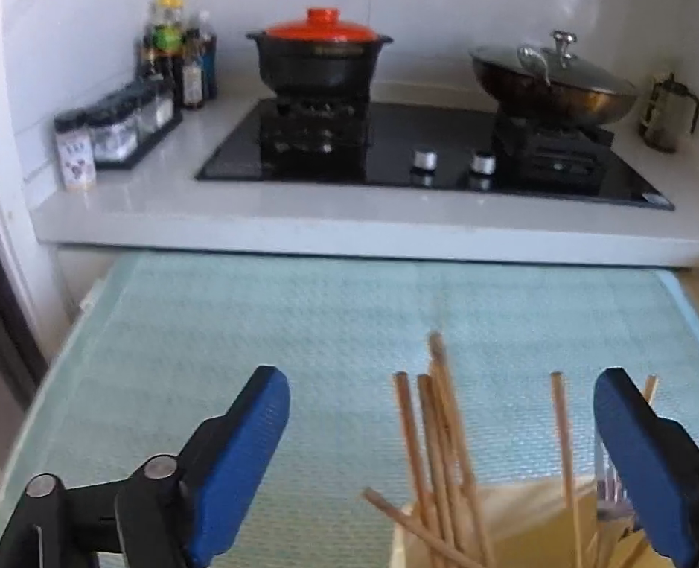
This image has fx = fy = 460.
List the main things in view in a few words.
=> Pot, wok, hob, bottles, jars, mat, chopsticks, fork, gripper
quick check: the black hob at 434,161 or the teal mat at 294,323 closer to cam?
=> The teal mat.
Determine whether the surface at 294,359 is positioned at a distance of less than 100 cm from the camera.
=> Yep.
Please report the distance between the lens and the red-lidded pot at 318,56. Measure in cm.
=> 64.6 cm.
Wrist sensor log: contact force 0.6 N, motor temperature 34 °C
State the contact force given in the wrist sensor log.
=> The contact force is 0.6 N.
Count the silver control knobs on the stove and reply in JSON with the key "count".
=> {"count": 2}
Estimate the true distance between the red-lidded pot at 318,56 and the surface at 479,168. Measure in cm.
=> 30.2 cm.
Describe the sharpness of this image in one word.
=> Soft
